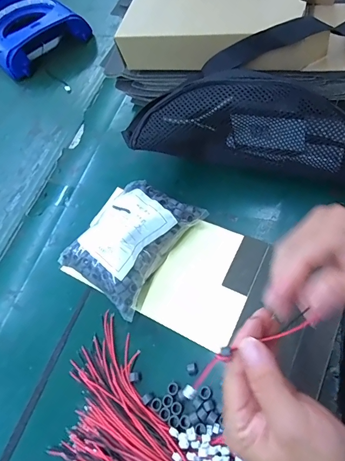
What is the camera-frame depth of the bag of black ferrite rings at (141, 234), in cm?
39.3
